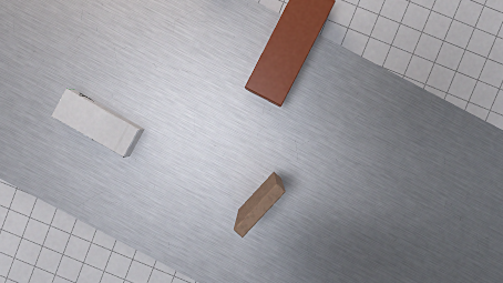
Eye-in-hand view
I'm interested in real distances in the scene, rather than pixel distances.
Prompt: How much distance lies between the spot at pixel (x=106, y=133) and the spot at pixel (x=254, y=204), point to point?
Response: 4.8 inches

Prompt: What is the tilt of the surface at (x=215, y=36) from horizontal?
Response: 0 degrees

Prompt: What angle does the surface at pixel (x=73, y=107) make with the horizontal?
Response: 0 degrees

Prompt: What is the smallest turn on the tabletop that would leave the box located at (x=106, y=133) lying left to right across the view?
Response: 29 degrees

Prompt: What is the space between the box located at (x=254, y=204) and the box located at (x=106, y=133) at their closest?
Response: 3.6 inches

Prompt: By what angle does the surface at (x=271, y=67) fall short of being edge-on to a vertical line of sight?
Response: 90 degrees

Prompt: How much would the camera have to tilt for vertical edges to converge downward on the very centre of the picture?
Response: 4 degrees

